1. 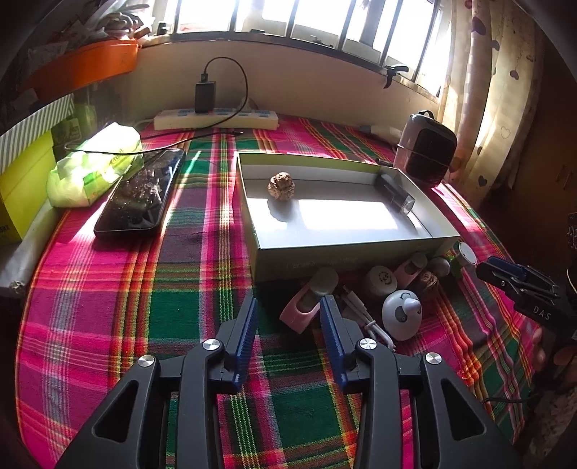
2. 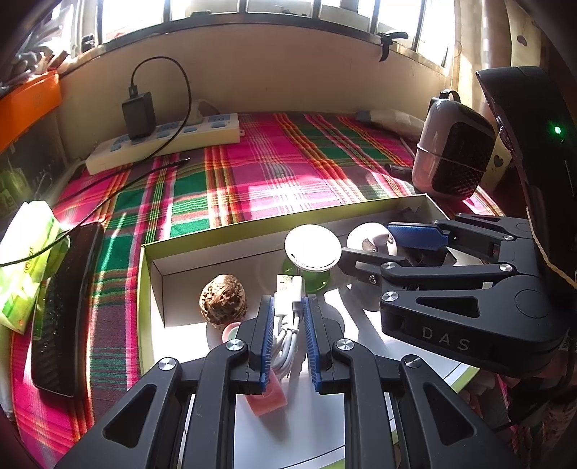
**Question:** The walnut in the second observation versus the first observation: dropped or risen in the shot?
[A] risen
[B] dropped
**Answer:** [B] dropped

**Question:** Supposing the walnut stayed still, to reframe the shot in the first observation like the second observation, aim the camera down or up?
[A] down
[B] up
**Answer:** [B] up

